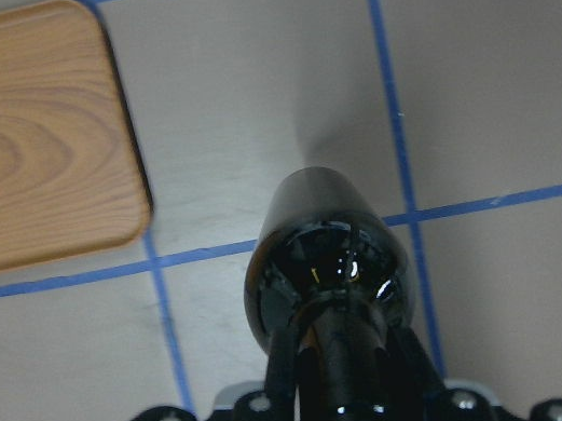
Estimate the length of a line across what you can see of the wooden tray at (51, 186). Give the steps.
Physical size ≈ 22.3 cm
Opposite edges: (4, 12), (57, 258)
Apparent size = √((57 - 4)² + (258 - 12)²) = 252 px
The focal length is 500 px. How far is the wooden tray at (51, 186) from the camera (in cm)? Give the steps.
Depth = focal length · physical size / apparent size = 500 · 22.3 / 252 = 44.2 cm
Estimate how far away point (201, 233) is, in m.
0.457
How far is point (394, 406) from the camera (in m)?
0.124
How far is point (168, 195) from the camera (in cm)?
45.3
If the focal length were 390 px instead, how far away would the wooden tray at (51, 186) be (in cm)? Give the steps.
Depth = focal length · physical size / apparent size = 390 · 22.3 / 252 = 34.5 cm
